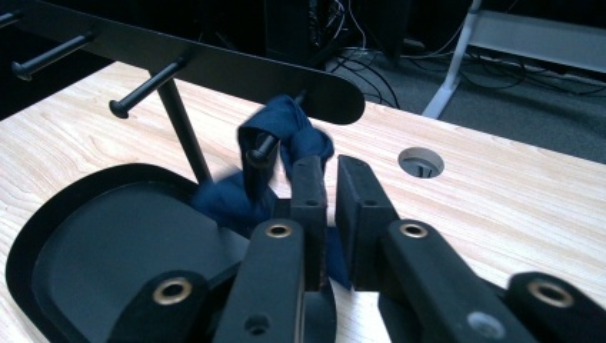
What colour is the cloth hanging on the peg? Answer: Dark blue
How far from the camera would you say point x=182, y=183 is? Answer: 31.4 centimeters
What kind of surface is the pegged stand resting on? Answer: A light wood-grain desktop
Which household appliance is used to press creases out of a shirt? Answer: An iron
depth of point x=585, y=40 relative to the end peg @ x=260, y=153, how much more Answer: 104.6 centimeters
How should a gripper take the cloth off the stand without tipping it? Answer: Grip the fabric gently and slide it along the peg and off the free end instead of yanking it.
